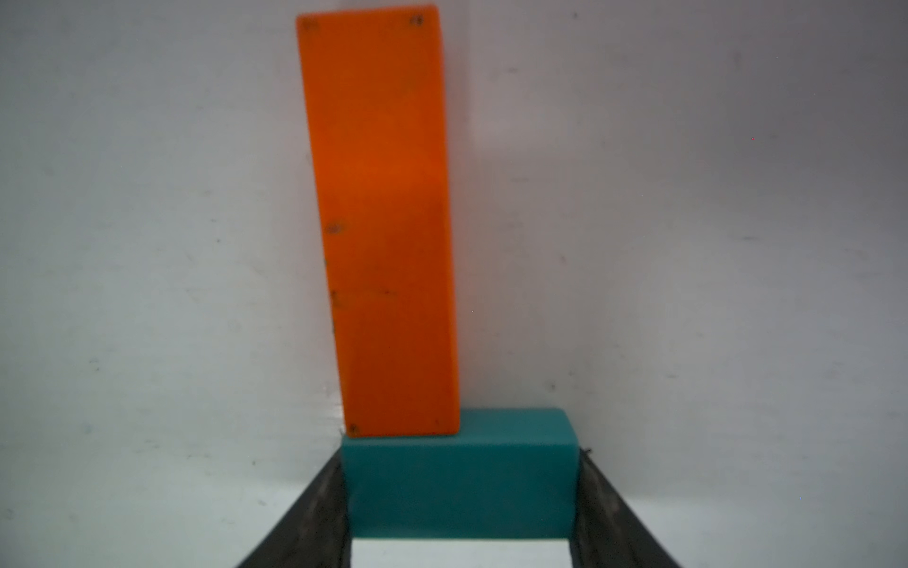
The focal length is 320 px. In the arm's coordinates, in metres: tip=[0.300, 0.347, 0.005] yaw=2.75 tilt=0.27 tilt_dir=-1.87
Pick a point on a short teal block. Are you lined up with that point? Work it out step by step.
Short teal block: at (459, 486)
Going straight down, the gripper lands at: (454, 465)
Offset right in the image: about 0.001 m
Offset up in the image: about 0.007 m, ignoring height (the point only appears below the landing spot because of the viewpoint)
Image right, in the arm's axes = (cos(yaw), sin(yaw)) = (cos(2.75), sin(2.75)) = (-0.924, 0.382)
Image up, in the arm's axes = (-sin(yaw), cos(yaw)) = (-0.382, -0.924)
Move = offset right * image right + offset up * image up = 0.001 * (-0.924, 0.382) + 0.007 * (-0.382, -0.924) = (-0.004, -0.006) m
New position = tip + move = (0.300, 0.347) + (-0.004, -0.006) = (0.296, 0.341) m
Distance to move = sqrt((-0.004)^2 + (-0.006)^2) = 0.007 m
Lined up (within 0.02 m)? 0.007 < 0.02, so yes
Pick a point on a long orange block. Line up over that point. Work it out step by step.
Long orange block: at (384, 221)
Going straight down, the gripper lands at: (454, 465)
Offset right in the image: about -0.014 m
Offset up in the image: about 0.067 m
Image right, in the arm's axes = (cos(yaw), sin(yaw)) = (cos(2.75), sin(2.75)) = (-0.924, 0.382)
Image up, in the arm's axes = (-sin(yaw), cos(yaw)) = (-0.382, -0.924)
Move = offset right * image right + offset up * image up = -0.014 * (-0.924, 0.382) + 0.067 * (-0.382, -0.924) = (-0.013, -0.067) m
New position = tip + move = (0.300, 0.347) + (-0.013, -0.067) = (0.287, 0.280) m
Distance to move = sqrt((-0.013)^2 + (-0.067)^2) = 0.068 m
Lined up before moving (within 0.02 m)? 0.068 >= 0.02, so no
